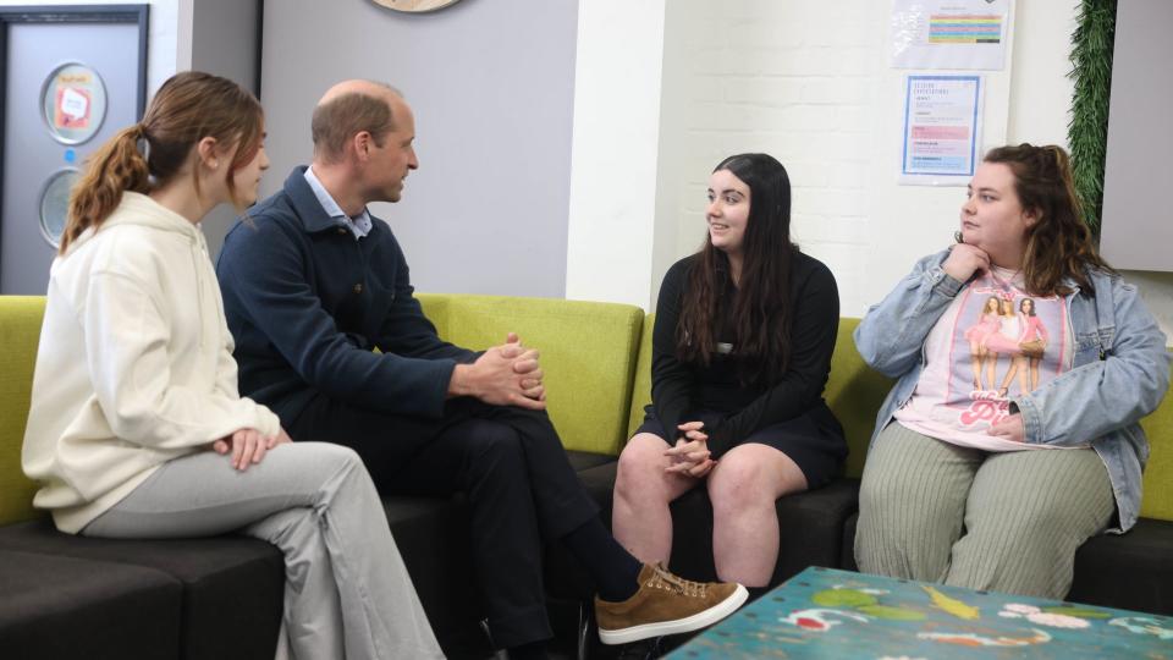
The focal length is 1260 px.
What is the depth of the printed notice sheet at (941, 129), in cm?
351.0
